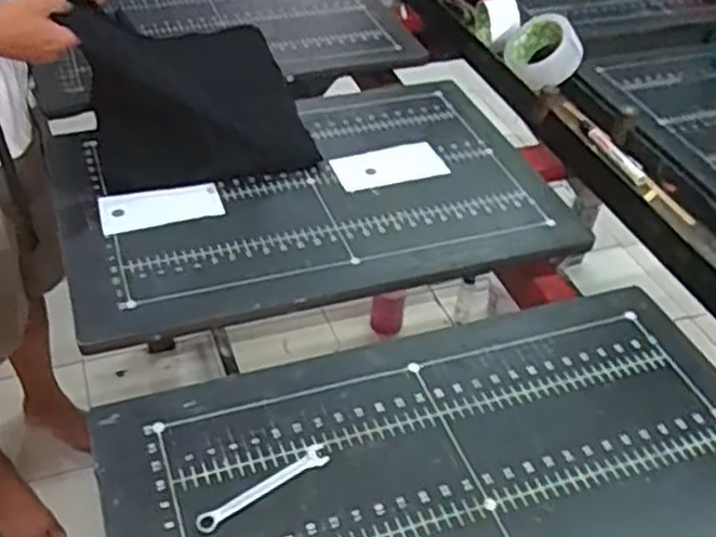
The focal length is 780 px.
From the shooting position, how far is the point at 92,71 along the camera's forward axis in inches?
45.04

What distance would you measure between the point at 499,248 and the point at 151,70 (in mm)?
570

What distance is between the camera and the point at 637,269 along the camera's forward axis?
7.704 feet

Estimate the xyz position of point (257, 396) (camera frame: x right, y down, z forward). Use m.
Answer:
(-0.095, 0.122, 0.735)

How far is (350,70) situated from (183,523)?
36.32 inches

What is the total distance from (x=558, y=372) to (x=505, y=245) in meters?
0.20

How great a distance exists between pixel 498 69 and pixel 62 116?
0.67 meters

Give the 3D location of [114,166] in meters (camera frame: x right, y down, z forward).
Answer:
(-0.340, -0.142, 1.079)

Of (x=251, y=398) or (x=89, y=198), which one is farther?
(x=89, y=198)

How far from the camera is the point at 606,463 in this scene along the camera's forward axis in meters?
0.71

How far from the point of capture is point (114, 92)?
1.12 meters

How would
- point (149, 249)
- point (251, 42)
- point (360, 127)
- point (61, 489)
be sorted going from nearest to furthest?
point (149, 249) < point (360, 127) < point (251, 42) < point (61, 489)

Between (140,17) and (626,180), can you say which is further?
(140,17)

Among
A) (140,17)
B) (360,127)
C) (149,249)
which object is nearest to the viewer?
(149,249)

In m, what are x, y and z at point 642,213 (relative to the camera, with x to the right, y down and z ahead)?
(0.353, -0.067, 1.000)

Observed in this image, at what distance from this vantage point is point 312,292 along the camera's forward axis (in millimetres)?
857

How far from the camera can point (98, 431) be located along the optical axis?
698 mm

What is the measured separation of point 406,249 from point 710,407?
359mm

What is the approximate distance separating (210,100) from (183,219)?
26.4 cm

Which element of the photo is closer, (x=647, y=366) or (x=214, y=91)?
(x=647, y=366)

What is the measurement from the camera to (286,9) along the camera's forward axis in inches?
57.57

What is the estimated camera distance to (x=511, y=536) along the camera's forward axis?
642 millimetres

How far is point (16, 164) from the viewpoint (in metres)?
1.11
